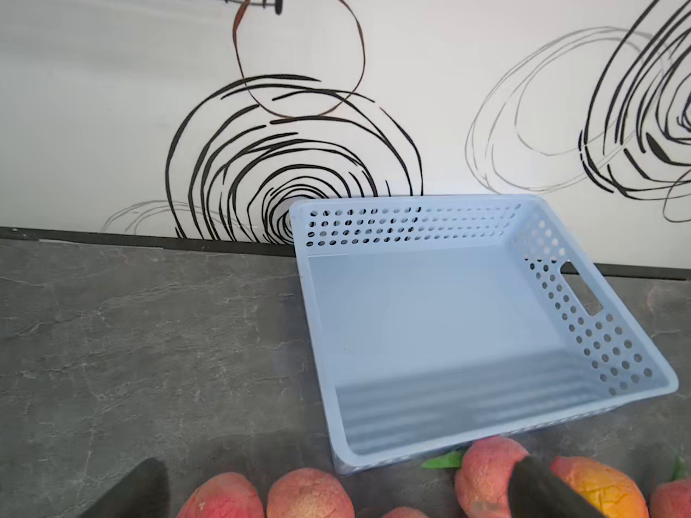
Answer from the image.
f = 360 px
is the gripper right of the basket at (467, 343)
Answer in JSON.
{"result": false}

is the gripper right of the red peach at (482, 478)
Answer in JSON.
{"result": false}

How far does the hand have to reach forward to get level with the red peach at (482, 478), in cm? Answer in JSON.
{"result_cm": 12.4}

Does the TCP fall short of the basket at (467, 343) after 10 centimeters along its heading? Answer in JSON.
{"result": true}

